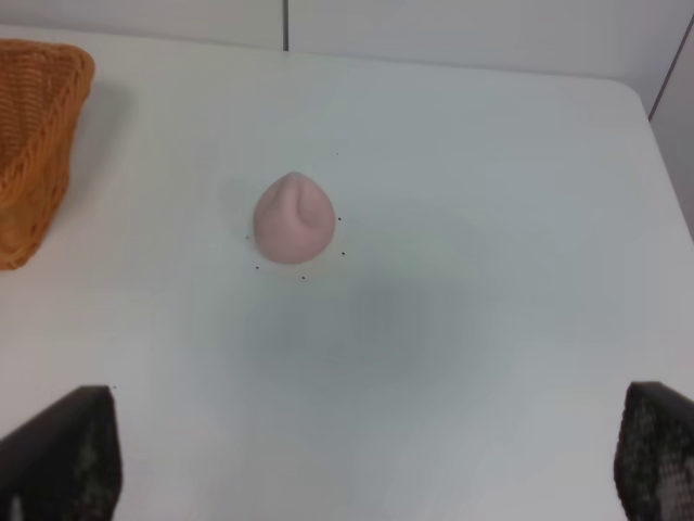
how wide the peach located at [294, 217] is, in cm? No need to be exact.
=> Roughly 7 cm
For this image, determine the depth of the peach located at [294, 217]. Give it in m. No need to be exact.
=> Roughly 0.47 m
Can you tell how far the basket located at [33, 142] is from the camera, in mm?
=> Roughly 450 mm
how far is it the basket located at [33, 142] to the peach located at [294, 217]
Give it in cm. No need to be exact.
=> Roughly 18 cm
